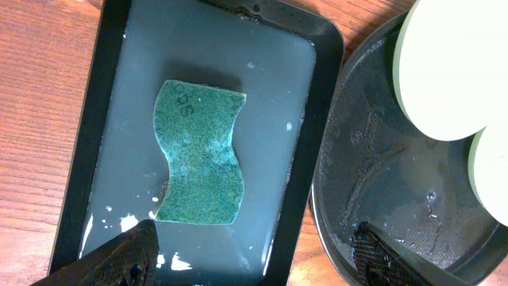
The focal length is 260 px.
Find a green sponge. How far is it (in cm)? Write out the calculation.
Location: (196, 110)
Edge pixels: (197, 223), (200, 85)
Apparent size = sqrt((200 - 197)**2 + (223 - 85)**2) = 138 px
Actual size ~ 11.5 cm
Distance from the camera = focal length * actual size / apparent size = 260 * 11.5 / 138 = 21.7 cm
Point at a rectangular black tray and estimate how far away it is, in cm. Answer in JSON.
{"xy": [242, 46], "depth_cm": 23.8}
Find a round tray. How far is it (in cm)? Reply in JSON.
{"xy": [392, 182], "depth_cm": 30.2}
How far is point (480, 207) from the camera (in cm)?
35.0
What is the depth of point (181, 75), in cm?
22.5
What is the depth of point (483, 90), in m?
0.306
